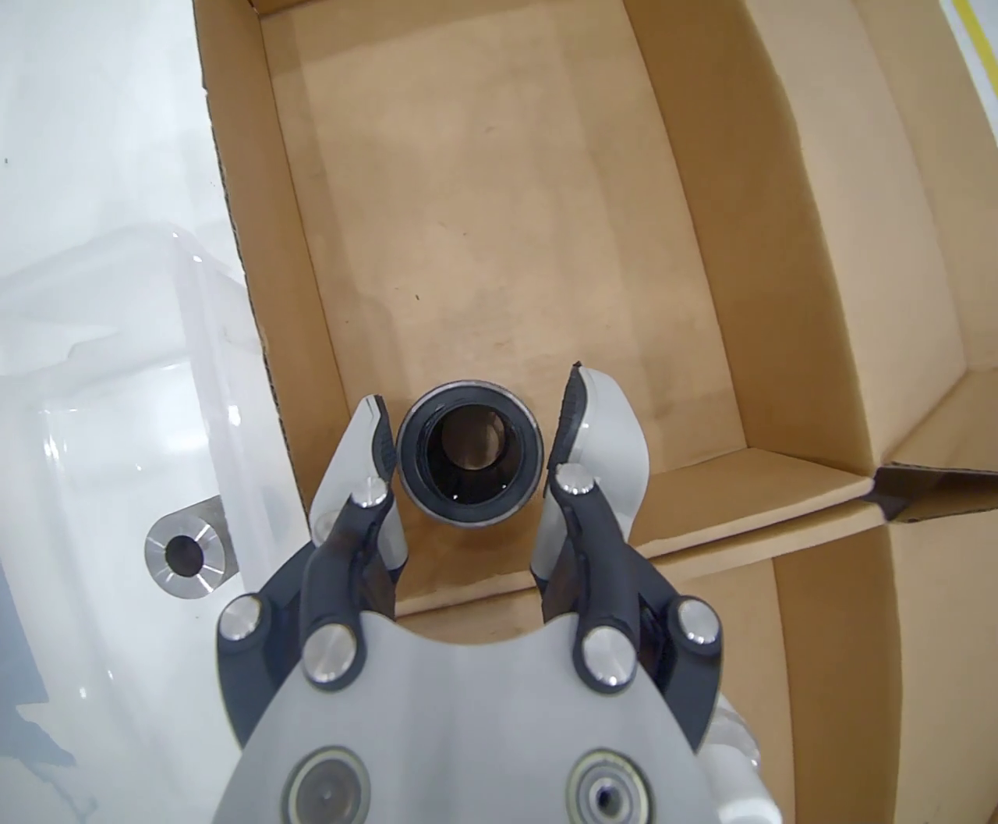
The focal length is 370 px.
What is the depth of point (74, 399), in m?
0.201
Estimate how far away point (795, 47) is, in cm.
13.3
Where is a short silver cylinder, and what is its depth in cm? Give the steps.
Pixel: (188, 554)
Endpoints: (176, 512), (205, 595)
Size in pixels = sqrt((205 - 176)^2 + (595 - 512)^2) = 88 px
True size ≈ 3.7 cm
Distance from the camera = focal length * true size / size in pixels = 370 * 3.7 / 88 = 15.6 cm
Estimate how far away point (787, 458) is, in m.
0.167
